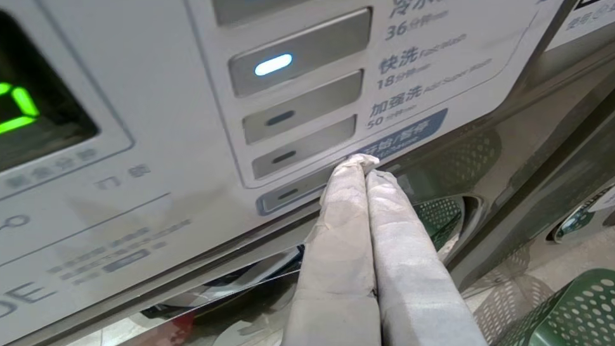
<question>Depth to the spot at pixel column 354, row 176, please. In millimeters, please. Use a full sentence.</question>
<answer>The camera is separated from the spot at pixel column 354, row 176 by 154 mm.</answer>
<question>i need the depth for the spot at pixel column 488, row 304
In millimeters, please. Use a full sentence.</question>
<answer>The spot at pixel column 488, row 304 appears at a camera distance of 934 mm.</answer>
<question>Need depth of the spot at pixel column 94, row 267 from the camera. In millimeters, please. Use a full sentence.</question>
<answer>The range from the camera to the spot at pixel column 94, row 267 is 145 mm.</answer>
<question>How far away from the viewer does the spot at pixel column 78, row 294 sit (millimeters)? Use a full sentence.</question>
<answer>The image puts the spot at pixel column 78, row 294 at a depth of 149 mm.</answer>
<question>Range to the spot at pixel column 337, row 172 (millimeters)? Use a full sentence.</question>
<answer>Relative to the camera, the spot at pixel column 337, row 172 sits at a depth of 159 mm.</answer>
<question>how about the spot at pixel column 190, row 237, is it farther than 90 mm from the camera</question>
<answer>Yes.</answer>
<question>does the spot at pixel column 170, row 262 sit further than 400 mm away from the lens</question>
<answer>No.</answer>
